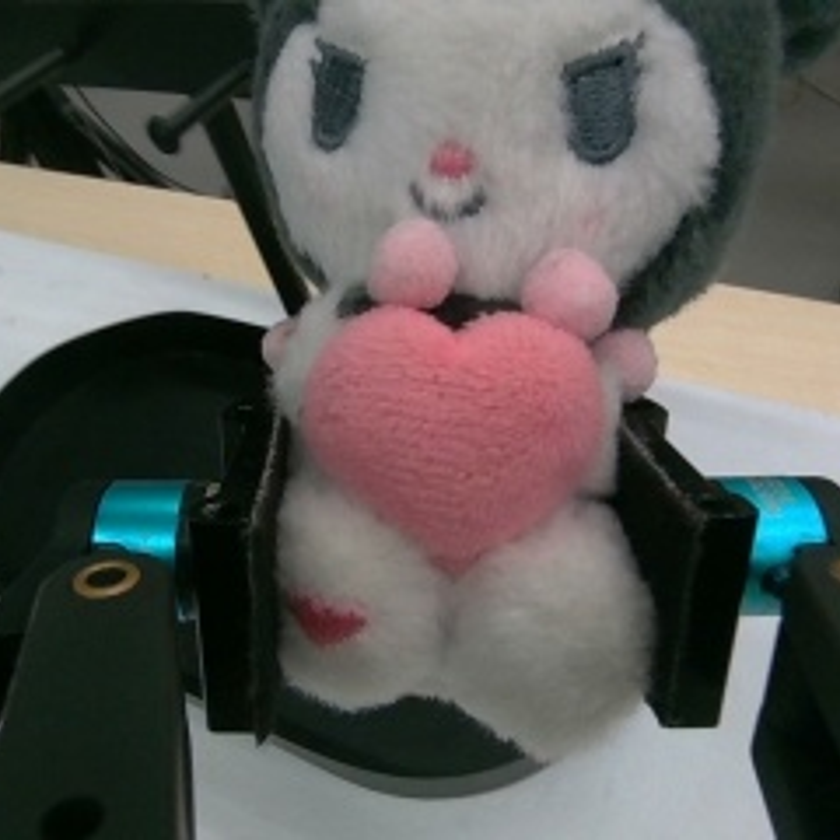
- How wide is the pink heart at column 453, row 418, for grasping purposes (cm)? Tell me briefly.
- 3.0 cm wide.
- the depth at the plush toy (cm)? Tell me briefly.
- About 8.0 cm from the camera.
